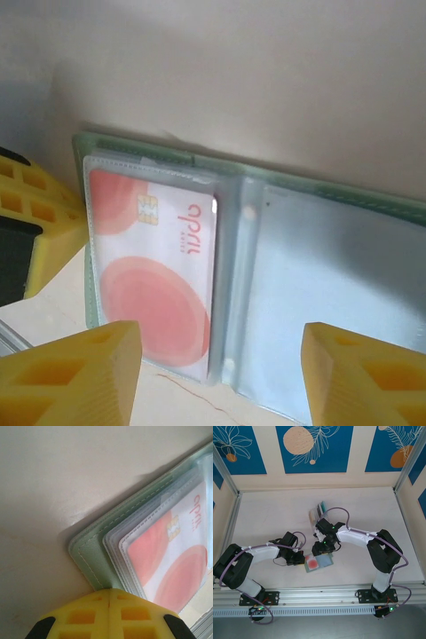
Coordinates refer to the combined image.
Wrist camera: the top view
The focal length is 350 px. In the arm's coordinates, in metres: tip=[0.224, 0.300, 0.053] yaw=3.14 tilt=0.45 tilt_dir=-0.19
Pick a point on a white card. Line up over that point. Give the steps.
White card: pixel (156, 266)
Spot straight below the gripper: (266, 270)
Error right in the image ≈ -0.041 m
Error up in the image ≈ -0.003 m
Image right, in the arm's axes = (cos(yaw), sin(yaw)) = (cos(3.14), sin(3.14)) = (-1.000, 0.002)
Image up, in the arm's axes = (-sin(yaw), cos(yaw)) = (-0.002, -1.000)
Move = error right × image right + error up × image up = -0.041 × (-1.000, 0.002) + (-0.003) × (-0.002, -1.000) = (0.041, 0.003) m
Goal = tip + move = (0.224, 0.300) + (0.041, 0.003) = (0.265, 0.303) m
Length of the move = √(0.041² + 0.003²) = 0.041 m
Already lined up (within 0.02 m)? 0.041 ≥ 0.02, so no
